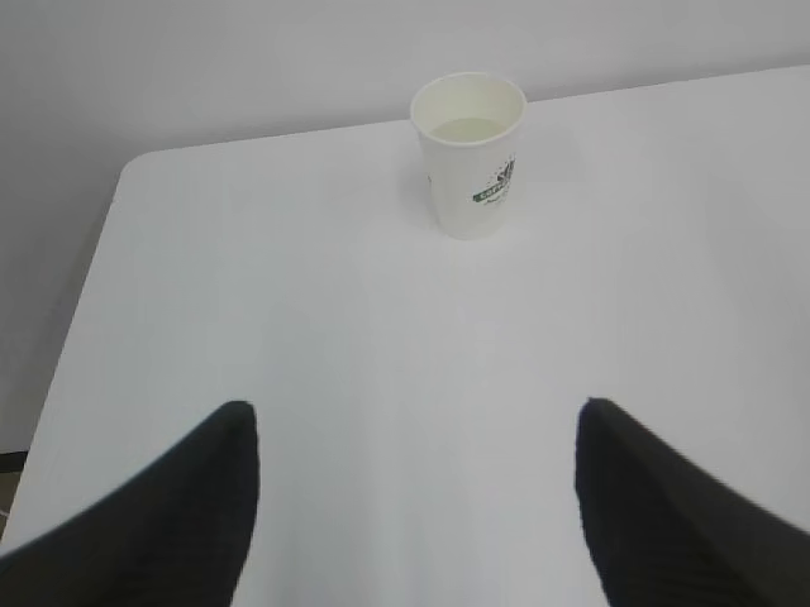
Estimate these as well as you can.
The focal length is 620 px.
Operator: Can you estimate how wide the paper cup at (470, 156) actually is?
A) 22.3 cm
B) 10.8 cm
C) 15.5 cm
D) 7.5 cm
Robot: D) 7.5 cm
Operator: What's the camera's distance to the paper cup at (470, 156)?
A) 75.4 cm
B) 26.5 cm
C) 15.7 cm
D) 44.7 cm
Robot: D) 44.7 cm
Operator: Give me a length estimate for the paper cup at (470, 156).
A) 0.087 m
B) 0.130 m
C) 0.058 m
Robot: B) 0.130 m
